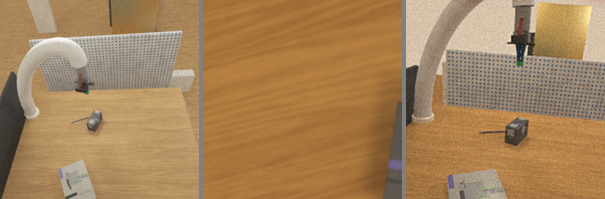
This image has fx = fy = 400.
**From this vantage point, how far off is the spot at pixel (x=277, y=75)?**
About 387 millimetres

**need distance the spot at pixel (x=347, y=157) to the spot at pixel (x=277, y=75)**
About 100 millimetres

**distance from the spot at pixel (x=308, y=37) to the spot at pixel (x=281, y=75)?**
About 43 millimetres

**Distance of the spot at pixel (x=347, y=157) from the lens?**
About 365 millimetres

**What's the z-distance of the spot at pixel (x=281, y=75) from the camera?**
About 386 millimetres

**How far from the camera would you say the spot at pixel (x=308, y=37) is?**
About 378 millimetres

